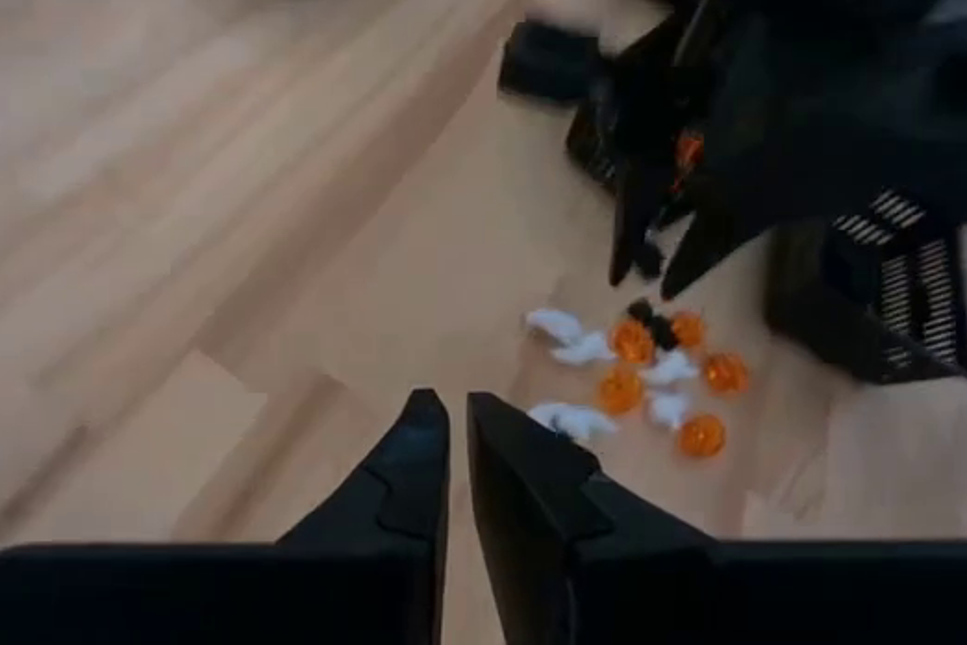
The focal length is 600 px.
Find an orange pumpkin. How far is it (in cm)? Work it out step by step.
Location: (701, 432)
Opposite edges: (678, 435), (725, 435)
Apparent size = 725 - 678 = 47 px
Physical size ≈ 2.4 cm
Distance = focal length · physical size / apparent size = 600 · 2.4 / 47 = 30.6 cm
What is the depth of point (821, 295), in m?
0.35
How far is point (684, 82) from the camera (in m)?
0.22
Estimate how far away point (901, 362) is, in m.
0.35
